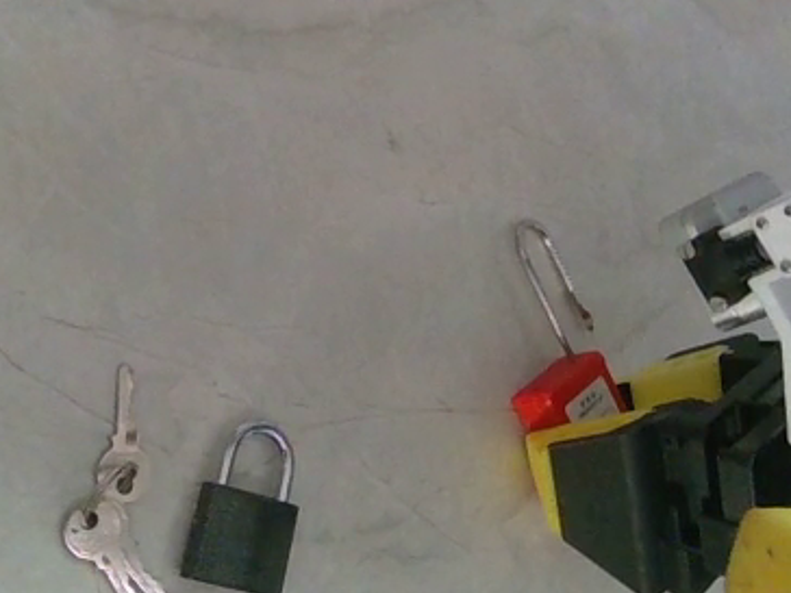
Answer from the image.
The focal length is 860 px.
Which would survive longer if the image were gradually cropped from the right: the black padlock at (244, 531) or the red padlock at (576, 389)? The black padlock
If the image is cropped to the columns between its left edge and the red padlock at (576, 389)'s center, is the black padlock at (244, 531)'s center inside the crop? Yes
